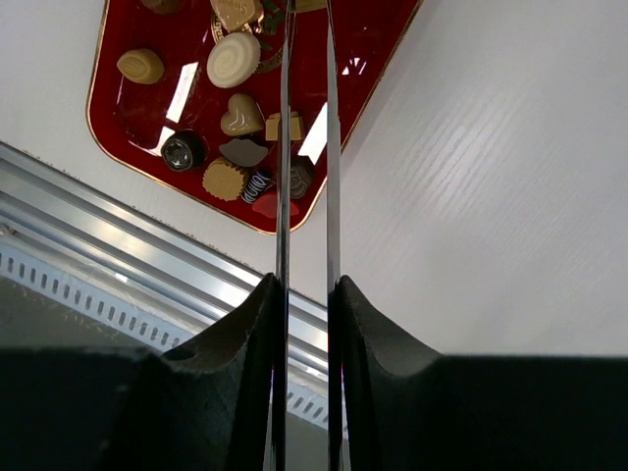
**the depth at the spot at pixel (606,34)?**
roughly 21.7 centimeters

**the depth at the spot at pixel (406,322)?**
roughly 32.0 centimeters

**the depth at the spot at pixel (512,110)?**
roughly 24.1 centimeters

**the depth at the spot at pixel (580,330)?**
roughly 30.2 centimeters

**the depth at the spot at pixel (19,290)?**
roughly 36.0 centimeters

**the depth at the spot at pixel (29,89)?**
roughly 27.5 centimeters

